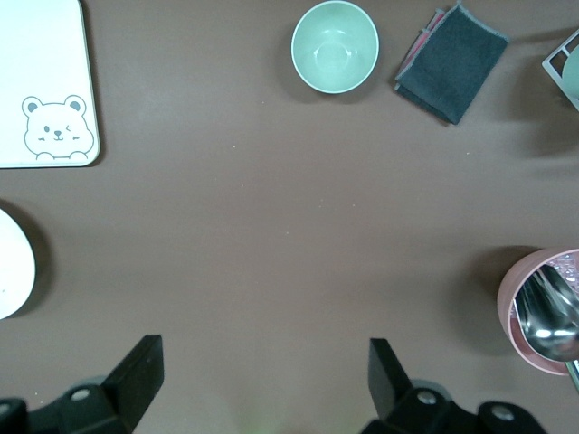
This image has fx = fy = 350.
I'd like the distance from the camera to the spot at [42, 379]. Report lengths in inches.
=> 25.8 inches or so.
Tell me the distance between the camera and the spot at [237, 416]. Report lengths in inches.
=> That's 25.8 inches.
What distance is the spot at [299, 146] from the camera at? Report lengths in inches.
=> It's about 22.0 inches away.
